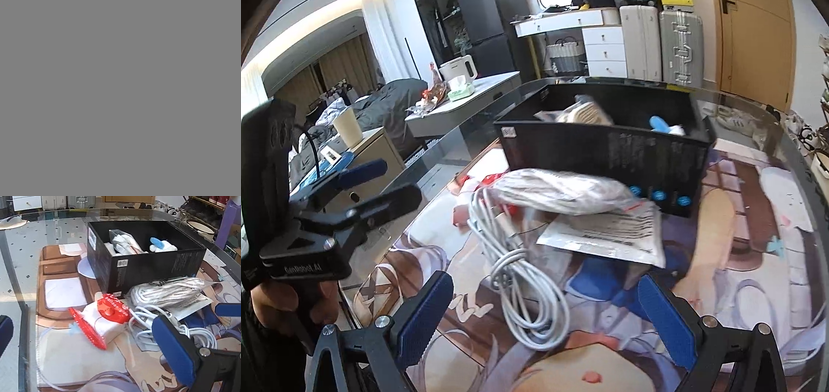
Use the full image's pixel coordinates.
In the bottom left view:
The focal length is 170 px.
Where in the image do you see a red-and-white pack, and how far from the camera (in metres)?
[106,318], 0.189 metres

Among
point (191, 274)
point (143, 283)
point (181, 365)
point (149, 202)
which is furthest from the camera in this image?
point (149, 202)

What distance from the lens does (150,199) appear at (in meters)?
2.45

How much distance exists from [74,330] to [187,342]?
141 millimetres

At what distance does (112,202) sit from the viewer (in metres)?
2.26

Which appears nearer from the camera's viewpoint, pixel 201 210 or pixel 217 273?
pixel 217 273

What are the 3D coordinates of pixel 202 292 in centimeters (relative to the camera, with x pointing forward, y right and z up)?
(28.5, 15.5, -0.2)

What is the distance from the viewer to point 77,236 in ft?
1.26

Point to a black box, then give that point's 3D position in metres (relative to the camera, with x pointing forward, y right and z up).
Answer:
(146, 261), at (0.212, 0.035, 0.040)

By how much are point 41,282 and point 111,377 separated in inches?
7.11

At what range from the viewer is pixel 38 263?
0.911 ft

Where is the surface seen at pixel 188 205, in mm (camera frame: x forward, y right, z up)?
(1640, 864, 974)

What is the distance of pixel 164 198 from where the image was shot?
2.25m

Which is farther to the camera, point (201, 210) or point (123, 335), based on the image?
point (201, 210)

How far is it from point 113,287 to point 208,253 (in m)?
0.34

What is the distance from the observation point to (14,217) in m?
0.46

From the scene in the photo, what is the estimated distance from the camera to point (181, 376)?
81 millimetres

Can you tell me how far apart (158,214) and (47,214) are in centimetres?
45.6

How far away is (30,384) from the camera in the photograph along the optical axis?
134 mm
